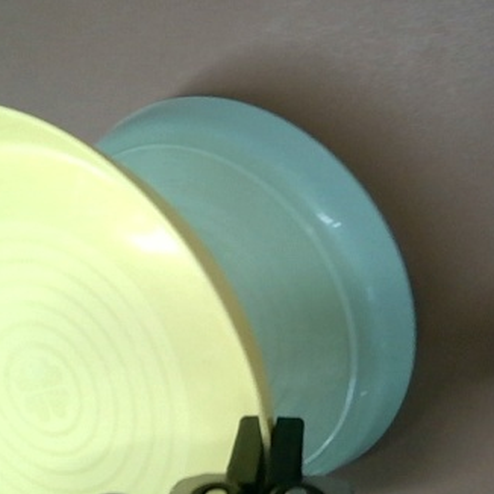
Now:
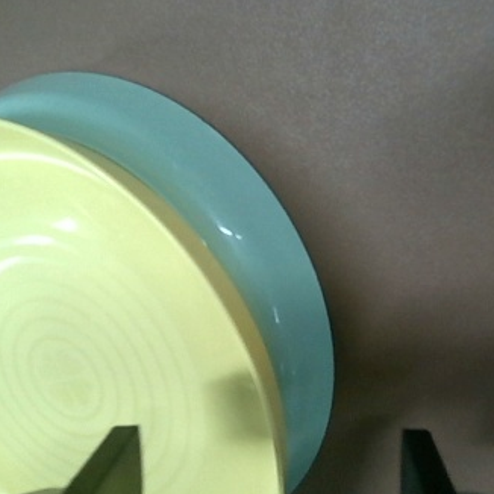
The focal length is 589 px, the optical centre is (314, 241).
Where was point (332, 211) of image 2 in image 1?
[415, 210]
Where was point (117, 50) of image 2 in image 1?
[237, 78]
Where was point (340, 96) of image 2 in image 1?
[424, 117]
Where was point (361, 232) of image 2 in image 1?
[439, 227]
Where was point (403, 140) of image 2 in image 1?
[476, 153]
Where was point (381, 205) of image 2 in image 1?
[456, 205]
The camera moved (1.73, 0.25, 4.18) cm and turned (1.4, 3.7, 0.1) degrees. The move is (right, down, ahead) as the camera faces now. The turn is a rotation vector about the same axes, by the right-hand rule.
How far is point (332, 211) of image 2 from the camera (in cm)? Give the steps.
Same point in image 1: (415, 210)
Lens distortion: small
Corrected for the turn = (415, 210) rotated by (-1.4, -3.7, -0.1) degrees = (376, 224)
Shift in x = 376 - 332 = 44 px
Pixels from centre = 376 - 314 = 62 px
Depth = (focal length * move right - pixels from centre * move ahead) / shift = (589 * 1.73 - 62 * 4.18) / 44 = (1018.97 - 259.16) / 44 = 759.81 / 44 = 17.3 cm
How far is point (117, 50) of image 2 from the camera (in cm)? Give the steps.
Same point in image 1: (237, 78)
Lens distortion: small
Corrected for the turn = (237, 78) rotated by (-1.4, -3.7, -0.1) degrees = (198, 92)
Shift in x = 198 - 117 = 81 px
Pixels from centre = 198 - 314 = -116 px
Depth = (focal length * move right - pixels from centre * move ahead) / shift = (589 * 1.73 - (-116) * 4.18) / 81 = (1018.97 - (-484.88)) / 81 = 1503.85 / 81 = 18.6 cm
